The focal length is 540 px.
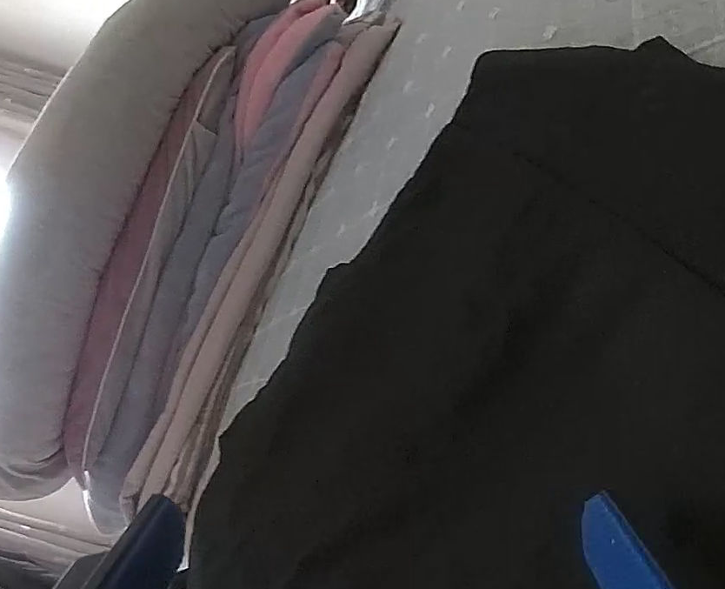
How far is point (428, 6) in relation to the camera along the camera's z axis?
596 millimetres

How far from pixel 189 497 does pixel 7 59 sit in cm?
289.9

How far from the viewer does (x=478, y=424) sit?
0.21m

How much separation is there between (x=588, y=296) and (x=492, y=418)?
2.45 inches

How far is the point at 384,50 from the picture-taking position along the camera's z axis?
2.257ft

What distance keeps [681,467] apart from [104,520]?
934 mm

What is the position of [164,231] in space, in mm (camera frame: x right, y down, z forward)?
(-270, -90, 698)

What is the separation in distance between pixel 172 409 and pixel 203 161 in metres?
0.35

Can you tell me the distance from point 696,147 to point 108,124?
0.69 metres

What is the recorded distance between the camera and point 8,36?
2.31 m

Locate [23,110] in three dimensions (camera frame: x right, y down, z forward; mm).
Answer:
(-1777, -1016, 2303)

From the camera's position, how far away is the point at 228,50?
674mm

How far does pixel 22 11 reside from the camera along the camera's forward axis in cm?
217.4

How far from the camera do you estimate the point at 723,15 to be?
175 mm

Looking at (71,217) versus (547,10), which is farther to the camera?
(71,217)

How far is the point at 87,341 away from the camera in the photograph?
71.1 cm

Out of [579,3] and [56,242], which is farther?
[56,242]

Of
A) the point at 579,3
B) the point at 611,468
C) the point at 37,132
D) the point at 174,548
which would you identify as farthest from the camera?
the point at 37,132

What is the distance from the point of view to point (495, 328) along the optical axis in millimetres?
224

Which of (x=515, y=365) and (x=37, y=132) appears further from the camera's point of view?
(x=37, y=132)

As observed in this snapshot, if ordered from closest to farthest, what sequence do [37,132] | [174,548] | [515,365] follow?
[174,548], [515,365], [37,132]

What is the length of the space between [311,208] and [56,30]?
2.65m

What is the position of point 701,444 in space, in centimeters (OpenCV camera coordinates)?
(9.6, 4.0, 12.5)
